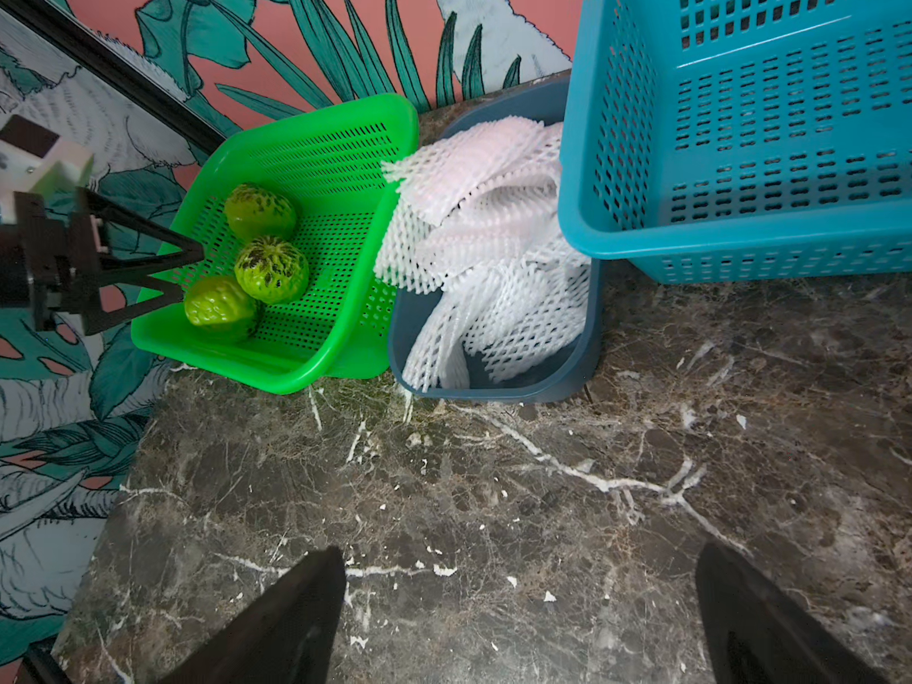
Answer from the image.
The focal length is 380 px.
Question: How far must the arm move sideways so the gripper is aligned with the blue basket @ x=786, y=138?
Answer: 19.5 centimeters right

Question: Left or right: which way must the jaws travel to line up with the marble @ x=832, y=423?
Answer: Right

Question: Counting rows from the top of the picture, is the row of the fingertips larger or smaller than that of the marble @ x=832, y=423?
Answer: Larger

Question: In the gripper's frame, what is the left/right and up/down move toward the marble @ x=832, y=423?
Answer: 18.2 centimeters right, 4.5 centimeters down

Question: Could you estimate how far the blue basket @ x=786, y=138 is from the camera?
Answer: About 27.7 centimeters

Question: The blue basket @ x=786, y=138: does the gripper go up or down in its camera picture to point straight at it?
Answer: Up

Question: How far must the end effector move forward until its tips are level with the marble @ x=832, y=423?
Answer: About 11.9 centimeters

